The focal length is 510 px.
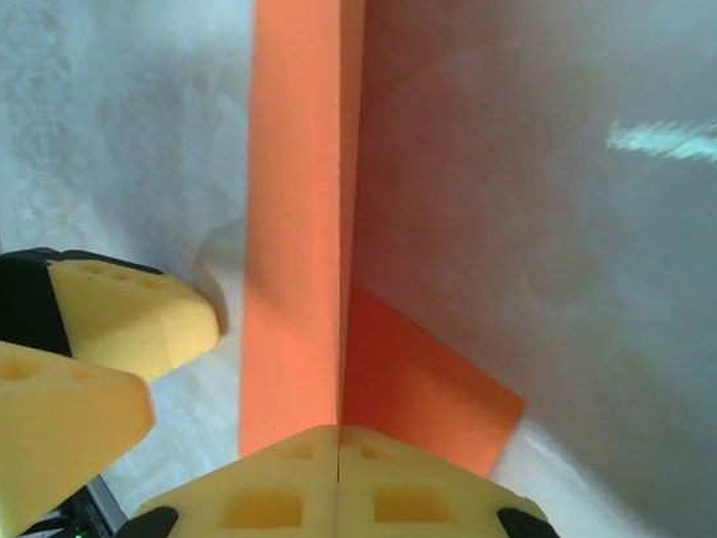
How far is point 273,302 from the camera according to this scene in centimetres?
14.9

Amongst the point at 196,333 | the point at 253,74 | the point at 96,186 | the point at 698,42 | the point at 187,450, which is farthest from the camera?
the point at 96,186

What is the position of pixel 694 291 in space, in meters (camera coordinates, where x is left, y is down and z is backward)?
(-0.049, 0.003, -0.075)

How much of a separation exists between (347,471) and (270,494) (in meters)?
0.011

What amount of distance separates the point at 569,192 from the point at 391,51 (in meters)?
0.048

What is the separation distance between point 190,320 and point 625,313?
13.1 cm

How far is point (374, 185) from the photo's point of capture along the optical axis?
0.116 meters

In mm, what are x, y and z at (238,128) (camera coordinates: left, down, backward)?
(36, -42, -151)

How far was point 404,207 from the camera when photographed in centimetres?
11.1

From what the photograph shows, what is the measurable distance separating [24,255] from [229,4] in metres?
0.109

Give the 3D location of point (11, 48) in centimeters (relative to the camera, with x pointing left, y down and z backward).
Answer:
(24.1, -15.3, -33.8)

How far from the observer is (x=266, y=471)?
73mm

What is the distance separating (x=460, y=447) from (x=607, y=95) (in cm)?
7.2

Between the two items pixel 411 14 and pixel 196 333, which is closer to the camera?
pixel 411 14

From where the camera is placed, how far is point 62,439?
102 millimetres

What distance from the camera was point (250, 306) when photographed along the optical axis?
6.38 inches

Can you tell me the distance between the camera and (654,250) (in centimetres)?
7.8

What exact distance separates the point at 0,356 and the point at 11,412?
0.021 meters

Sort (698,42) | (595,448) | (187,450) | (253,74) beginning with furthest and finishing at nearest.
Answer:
1. (187,450)
2. (253,74)
3. (595,448)
4. (698,42)

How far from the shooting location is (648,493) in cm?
8.5

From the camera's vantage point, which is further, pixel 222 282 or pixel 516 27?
pixel 222 282

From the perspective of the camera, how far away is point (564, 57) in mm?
82

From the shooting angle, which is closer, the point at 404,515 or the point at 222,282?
the point at 404,515
